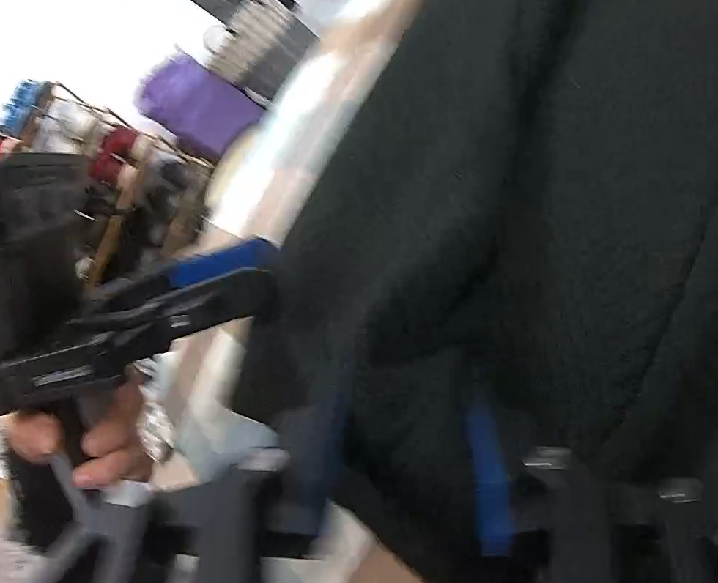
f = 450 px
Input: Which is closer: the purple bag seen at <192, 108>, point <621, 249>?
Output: Going with point <621, 249>.
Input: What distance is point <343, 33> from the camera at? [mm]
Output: Close to 391 millimetres.
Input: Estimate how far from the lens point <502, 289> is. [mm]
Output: It's about 132 millimetres away.
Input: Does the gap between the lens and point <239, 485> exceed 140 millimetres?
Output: Nope.
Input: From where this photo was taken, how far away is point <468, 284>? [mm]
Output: I'd say 137 millimetres.
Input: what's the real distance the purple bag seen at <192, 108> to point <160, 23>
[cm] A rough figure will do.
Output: It's about 127 centimetres.
